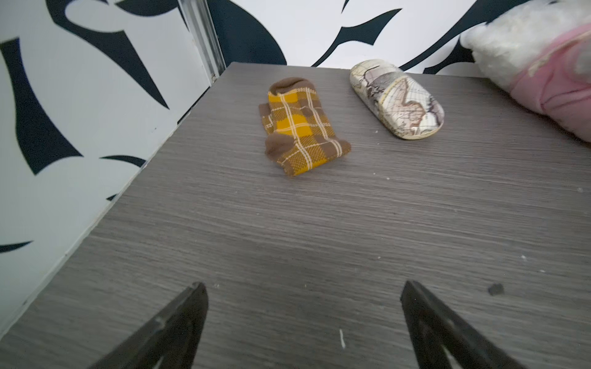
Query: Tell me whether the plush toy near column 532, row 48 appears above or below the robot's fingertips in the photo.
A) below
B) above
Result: B) above
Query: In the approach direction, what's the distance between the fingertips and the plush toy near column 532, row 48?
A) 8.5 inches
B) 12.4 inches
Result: A) 8.5 inches
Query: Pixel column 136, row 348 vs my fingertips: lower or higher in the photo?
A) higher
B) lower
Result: B) lower
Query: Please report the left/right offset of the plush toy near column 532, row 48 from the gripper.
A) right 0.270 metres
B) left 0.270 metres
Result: A) right 0.270 metres
